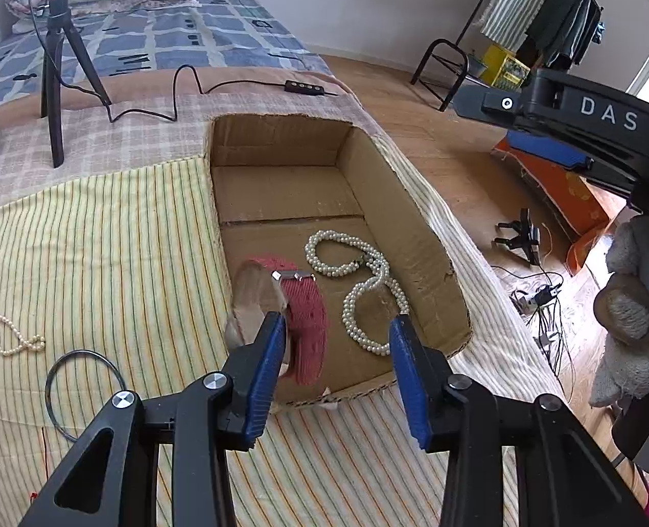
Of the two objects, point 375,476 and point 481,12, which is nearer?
point 375,476

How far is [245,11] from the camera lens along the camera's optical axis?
0.805 m

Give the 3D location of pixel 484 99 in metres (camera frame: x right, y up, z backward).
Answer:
(0.075, 0.076, -0.119)

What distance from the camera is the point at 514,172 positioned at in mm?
1360

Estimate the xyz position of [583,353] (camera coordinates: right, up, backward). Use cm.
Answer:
(93.9, -35.2, -83.1)

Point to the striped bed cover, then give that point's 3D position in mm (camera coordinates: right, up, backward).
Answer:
(79,246), at (-213, 10, -213)

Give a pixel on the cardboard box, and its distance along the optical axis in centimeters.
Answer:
(402, 197), 28.8 centimeters

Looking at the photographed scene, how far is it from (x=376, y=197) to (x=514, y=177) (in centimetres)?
145.0

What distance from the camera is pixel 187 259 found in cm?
24.5

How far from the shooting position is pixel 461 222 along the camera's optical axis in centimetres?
97.9

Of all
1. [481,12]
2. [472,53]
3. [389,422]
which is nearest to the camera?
[389,422]

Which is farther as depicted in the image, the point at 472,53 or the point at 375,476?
the point at 472,53

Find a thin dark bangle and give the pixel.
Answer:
(85, 390)

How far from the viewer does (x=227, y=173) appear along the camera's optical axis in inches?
11.94

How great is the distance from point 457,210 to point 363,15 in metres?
1.301

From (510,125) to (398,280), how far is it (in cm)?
19.8

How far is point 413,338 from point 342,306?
0.164 metres

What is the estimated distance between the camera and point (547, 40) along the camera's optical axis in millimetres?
1248

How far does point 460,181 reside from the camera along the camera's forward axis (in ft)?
3.740

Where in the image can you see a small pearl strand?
(4, 340)

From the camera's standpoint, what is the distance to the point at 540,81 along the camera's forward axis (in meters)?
0.074
